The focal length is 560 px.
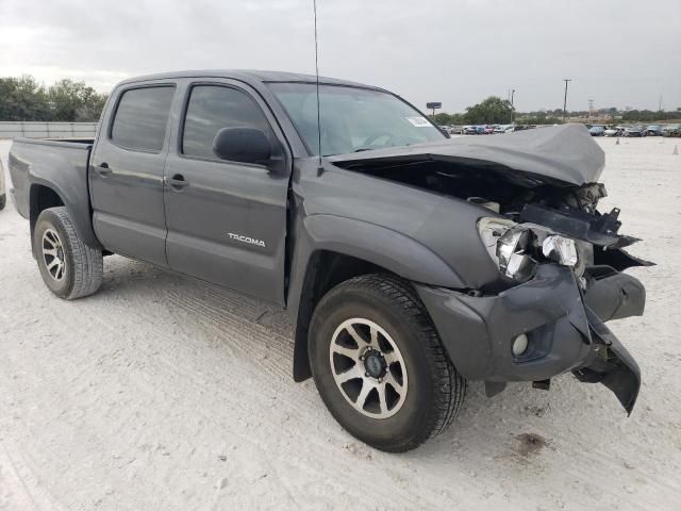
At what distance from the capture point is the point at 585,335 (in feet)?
7.55

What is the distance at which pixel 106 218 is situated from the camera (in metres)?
4.38

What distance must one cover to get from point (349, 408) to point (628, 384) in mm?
1303

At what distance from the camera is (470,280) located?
2309 mm

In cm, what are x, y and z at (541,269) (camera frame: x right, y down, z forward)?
(86, 6, 239)

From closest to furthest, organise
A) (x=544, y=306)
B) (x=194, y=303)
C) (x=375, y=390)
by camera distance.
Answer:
(x=544, y=306) → (x=375, y=390) → (x=194, y=303)

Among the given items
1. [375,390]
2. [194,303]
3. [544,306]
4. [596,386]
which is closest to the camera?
[544,306]

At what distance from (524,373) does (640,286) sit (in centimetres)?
104

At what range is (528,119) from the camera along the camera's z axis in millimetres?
77438

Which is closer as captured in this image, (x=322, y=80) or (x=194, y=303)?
(x=322, y=80)

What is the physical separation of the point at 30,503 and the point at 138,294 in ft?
9.21

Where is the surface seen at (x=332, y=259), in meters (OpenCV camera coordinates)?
(-0.04, 0.02, 2.88)

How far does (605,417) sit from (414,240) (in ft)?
5.36

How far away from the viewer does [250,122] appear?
337 cm

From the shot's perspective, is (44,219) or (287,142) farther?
(44,219)

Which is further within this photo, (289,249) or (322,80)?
(322,80)

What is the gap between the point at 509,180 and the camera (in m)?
2.70

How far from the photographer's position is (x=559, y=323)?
2.32 m

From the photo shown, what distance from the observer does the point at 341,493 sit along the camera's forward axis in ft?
8.13

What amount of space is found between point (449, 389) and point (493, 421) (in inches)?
31.1

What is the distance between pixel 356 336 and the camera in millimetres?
2729

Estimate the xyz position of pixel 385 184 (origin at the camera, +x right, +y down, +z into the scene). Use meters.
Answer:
(0.21, -0.33, 2.62)

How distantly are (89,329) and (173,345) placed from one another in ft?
2.54
